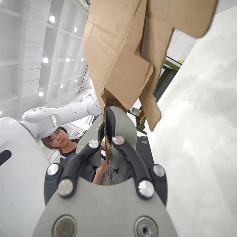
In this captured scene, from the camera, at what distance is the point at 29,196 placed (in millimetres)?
239

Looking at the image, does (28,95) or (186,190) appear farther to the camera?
(28,95)

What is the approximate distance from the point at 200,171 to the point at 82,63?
723.1 cm

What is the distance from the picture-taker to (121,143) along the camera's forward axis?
84 mm

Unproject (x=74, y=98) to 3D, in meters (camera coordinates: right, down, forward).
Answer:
(-2.848, -1.262, 6.650)

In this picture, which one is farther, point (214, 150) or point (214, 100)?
point (214, 100)

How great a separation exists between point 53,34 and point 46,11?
758mm

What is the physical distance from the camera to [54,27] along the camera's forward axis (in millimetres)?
3670

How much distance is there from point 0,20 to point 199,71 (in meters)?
5.025

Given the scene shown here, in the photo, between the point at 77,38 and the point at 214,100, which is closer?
the point at 214,100

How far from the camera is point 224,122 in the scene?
235 mm

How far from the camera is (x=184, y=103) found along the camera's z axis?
38.7 cm

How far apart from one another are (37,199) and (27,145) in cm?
15.2

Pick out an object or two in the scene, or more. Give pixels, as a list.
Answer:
- cardboard [122, 56]

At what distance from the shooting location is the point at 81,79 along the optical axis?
21.998 feet

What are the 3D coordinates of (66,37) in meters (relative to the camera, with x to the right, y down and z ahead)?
(-2.332, -3.600, 4.286)

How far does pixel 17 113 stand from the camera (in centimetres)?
391.4

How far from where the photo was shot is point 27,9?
2.707 m
